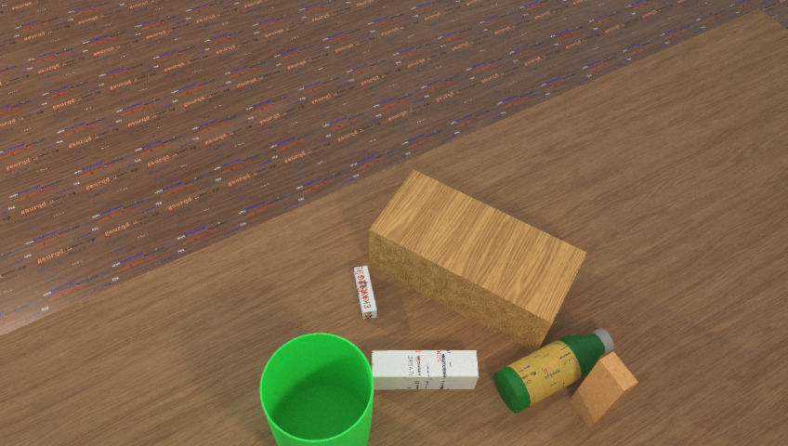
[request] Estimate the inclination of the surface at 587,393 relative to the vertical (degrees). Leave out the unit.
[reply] 0
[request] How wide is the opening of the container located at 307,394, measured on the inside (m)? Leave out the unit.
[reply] 0.108
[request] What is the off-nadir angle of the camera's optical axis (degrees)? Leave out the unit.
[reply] 34
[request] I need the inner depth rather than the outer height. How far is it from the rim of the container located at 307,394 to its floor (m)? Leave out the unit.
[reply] 0.137
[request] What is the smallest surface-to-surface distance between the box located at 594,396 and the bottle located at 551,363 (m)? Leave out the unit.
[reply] 0.011
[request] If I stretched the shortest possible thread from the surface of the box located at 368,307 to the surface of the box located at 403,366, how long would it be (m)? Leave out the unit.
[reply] 0.061
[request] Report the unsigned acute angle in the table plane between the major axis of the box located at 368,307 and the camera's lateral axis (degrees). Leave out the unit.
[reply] 78
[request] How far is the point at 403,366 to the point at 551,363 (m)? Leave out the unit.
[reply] 0.172
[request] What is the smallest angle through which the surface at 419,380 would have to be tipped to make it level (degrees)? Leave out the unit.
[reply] 88
